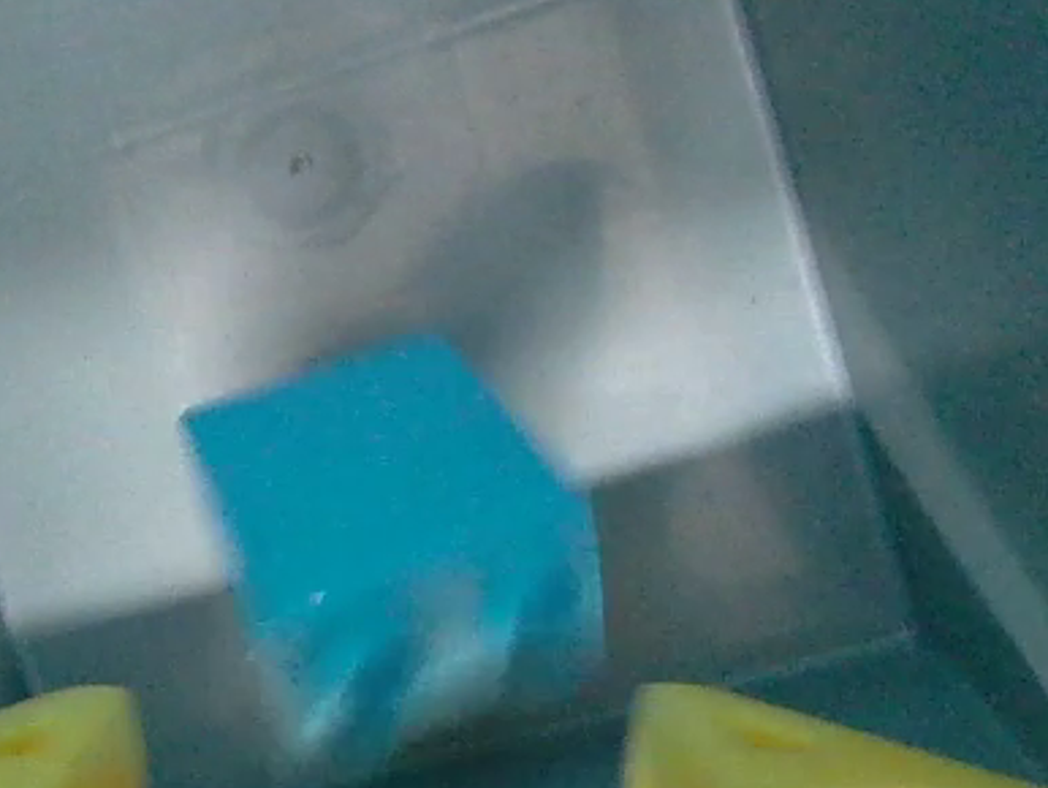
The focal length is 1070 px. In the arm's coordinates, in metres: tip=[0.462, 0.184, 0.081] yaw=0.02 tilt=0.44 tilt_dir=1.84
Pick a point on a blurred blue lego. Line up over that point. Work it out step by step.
Blurred blue lego: pixel (397, 539)
Spot straight below the gripper: (430, 562)
Gap right in the image ≈ -0.001 m
Gap up in the image ≈ 0.013 m
Image right, in the arm's axes = (cos(yaw), sin(yaw)) = (cos(0.02), sin(0.02)) = (1.000, 0.020)
Image up, in the arm's axes = (-sin(yaw), cos(yaw)) = (-0.020, 1.000)
Move = gap right · image right + gap up · image up = -0.001 · (1.000, 0.020) + 0.013 · (-0.020, 1.000) = (-0.001, 0.013) m
Goal = tip + move = (0.462, 0.184) + (-0.001, 0.013) = (0.461, 0.197) m
Length of the move = √((-0.001)² + 0.013²) = 0.013 m
Lined up already (within 0.02 m)? 0.013 < 0.02, so yes
